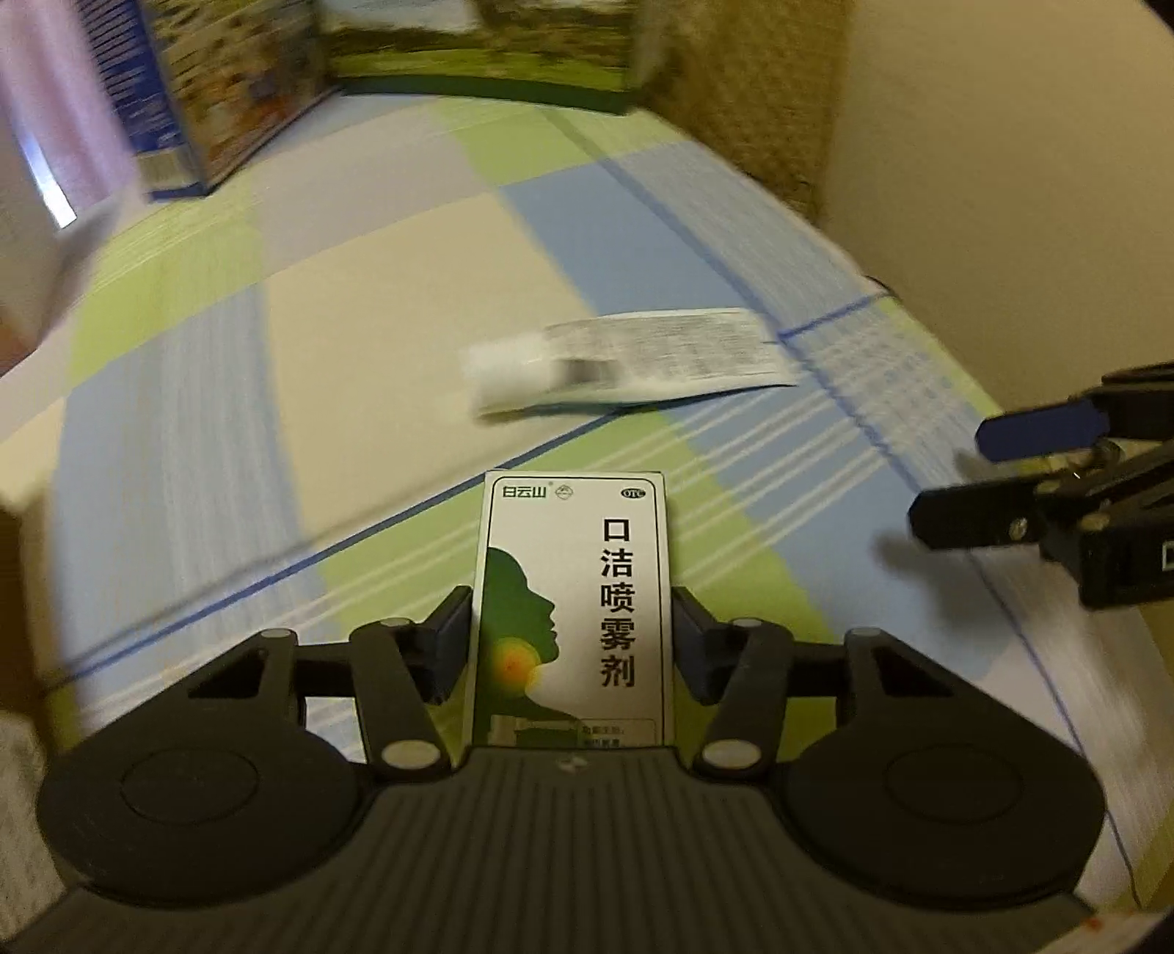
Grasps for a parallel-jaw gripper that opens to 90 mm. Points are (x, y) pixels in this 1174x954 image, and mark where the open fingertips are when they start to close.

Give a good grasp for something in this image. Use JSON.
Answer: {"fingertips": [[612, 306], [642, 435]]}

